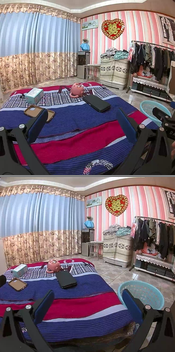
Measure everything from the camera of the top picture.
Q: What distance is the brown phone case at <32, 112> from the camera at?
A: 0.313 m
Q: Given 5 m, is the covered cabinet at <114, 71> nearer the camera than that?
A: Yes
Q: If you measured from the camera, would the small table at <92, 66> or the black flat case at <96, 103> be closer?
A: The black flat case
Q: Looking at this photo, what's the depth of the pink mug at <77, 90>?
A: 0.492 m
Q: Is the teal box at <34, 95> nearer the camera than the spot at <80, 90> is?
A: Yes
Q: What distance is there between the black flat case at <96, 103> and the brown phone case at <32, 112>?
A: 0.323 m
